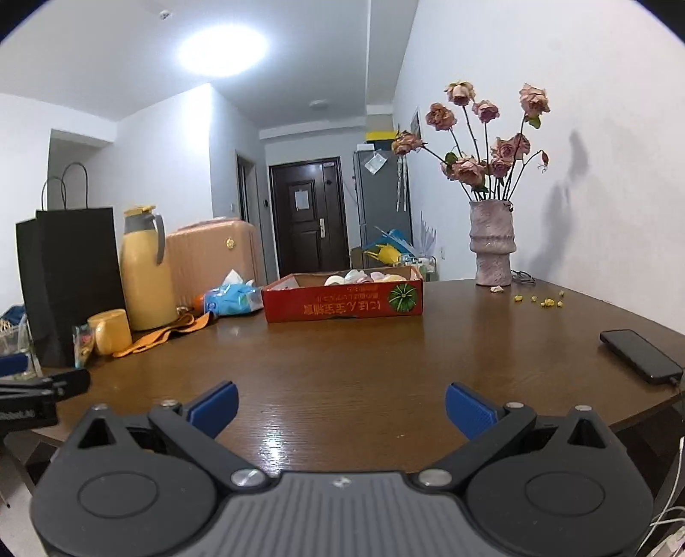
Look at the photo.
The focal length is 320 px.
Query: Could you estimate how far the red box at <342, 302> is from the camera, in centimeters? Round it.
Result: 63 cm
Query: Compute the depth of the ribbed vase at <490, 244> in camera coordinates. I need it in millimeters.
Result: 779 mm
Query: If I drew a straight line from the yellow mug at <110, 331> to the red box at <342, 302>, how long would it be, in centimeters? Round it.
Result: 48 cm
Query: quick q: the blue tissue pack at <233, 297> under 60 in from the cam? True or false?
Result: true
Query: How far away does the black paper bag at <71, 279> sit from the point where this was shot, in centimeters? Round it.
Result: 49 cm
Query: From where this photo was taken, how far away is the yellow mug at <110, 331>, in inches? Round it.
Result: 20 in
